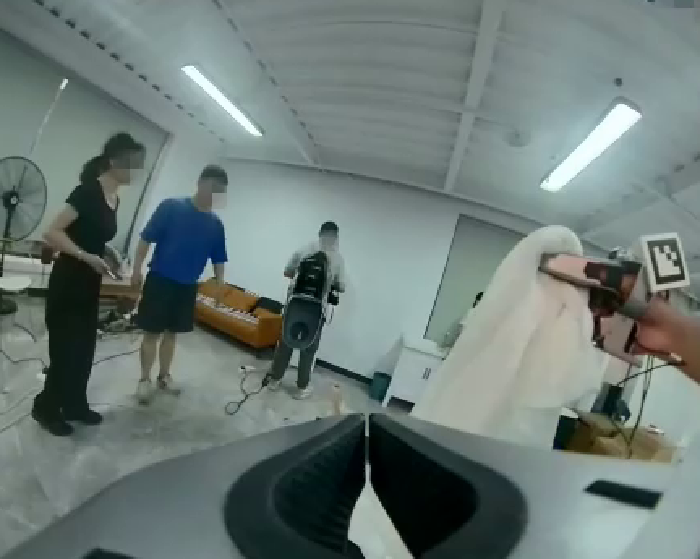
the depth at the orange sofa @ (240, 311)?
3.15 metres
In this picture, how far from the camera is the surface at (180, 209)?
1.38 metres
Estimate the camera's range to the surface at (452, 76).
1.45 metres
